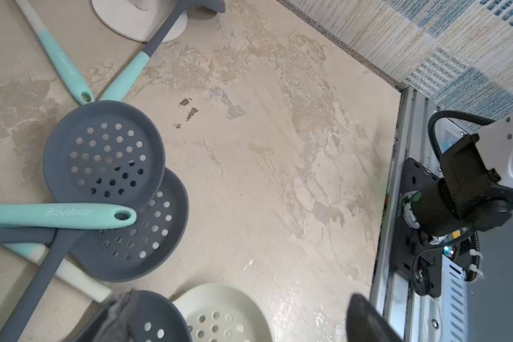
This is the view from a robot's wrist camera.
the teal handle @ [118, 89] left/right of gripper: Left
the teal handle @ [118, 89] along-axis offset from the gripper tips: 29.0 cm
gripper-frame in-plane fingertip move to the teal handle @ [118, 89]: 14.3 cm left, 4.4 cm down
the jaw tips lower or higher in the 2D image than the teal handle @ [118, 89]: Lower
